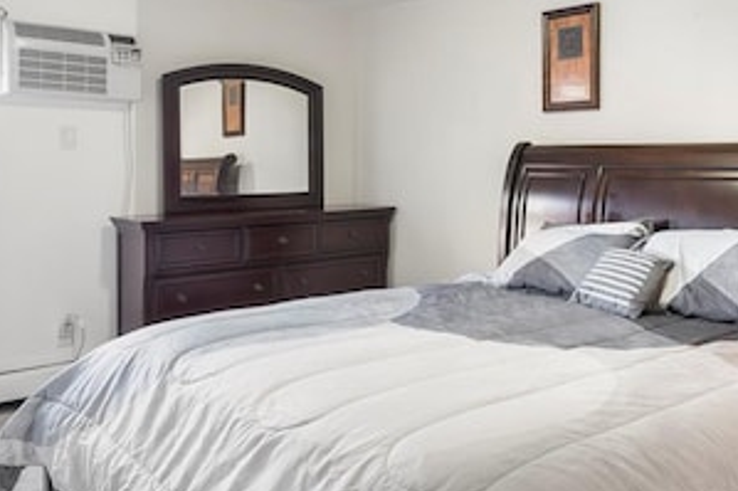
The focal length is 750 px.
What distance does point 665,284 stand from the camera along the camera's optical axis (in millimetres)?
2650

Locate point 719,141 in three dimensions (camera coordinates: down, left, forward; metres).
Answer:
(-0.47, -1.59, 3.16)

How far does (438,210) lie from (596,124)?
133cm

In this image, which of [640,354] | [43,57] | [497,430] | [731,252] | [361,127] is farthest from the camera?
[361,127]

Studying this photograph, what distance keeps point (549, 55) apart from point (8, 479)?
2.99 metres

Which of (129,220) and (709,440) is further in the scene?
(129,220)

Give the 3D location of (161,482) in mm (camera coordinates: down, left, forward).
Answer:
(535, 456, 1921)

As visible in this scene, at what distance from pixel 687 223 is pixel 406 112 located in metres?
2.37

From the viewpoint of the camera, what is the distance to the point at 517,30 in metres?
4.13

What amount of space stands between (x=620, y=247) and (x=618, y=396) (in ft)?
4.22

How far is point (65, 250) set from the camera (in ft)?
14.7

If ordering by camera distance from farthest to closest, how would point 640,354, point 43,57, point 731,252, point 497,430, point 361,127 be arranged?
point 361,127 > point 43,57 > point 731,252 > point 640,354 > point 497,430

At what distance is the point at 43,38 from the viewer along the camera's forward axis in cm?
419

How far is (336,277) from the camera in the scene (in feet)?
16.0

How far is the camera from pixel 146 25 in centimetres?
460

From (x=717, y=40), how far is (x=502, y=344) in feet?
6.31

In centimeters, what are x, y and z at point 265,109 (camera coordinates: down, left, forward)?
(-90, 65, 502)

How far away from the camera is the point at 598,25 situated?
366 centimetres

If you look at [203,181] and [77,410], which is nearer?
[77,410]

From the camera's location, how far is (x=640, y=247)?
112 inches

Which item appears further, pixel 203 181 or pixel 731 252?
pixel 203 181

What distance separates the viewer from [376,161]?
5.29 meters

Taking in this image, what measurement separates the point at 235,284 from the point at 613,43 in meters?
2.50
